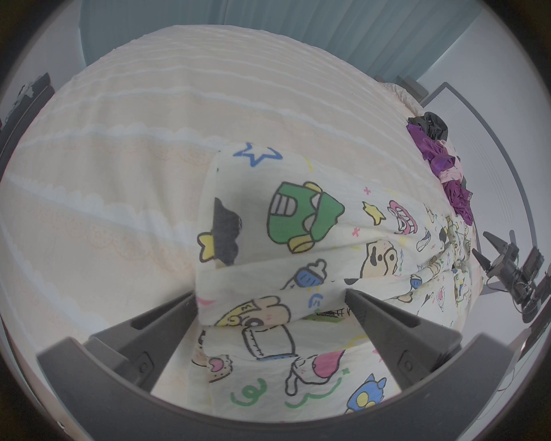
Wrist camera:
Say the depth of the spot at pixel (x=401, y=171). (in centimetres)
=> approximately 19.5 centimetres
Looking at this photo, what's the depth of the spot at pixel (x=179, y=103) (centimetres)?
=> approximately 11.2 centimetres
how much further back is the spot at pixel (x=282, y=94) compared to the spot at pixel (x=188, y=212)
(in centimetres)
=> approximately 7.9 centimetres
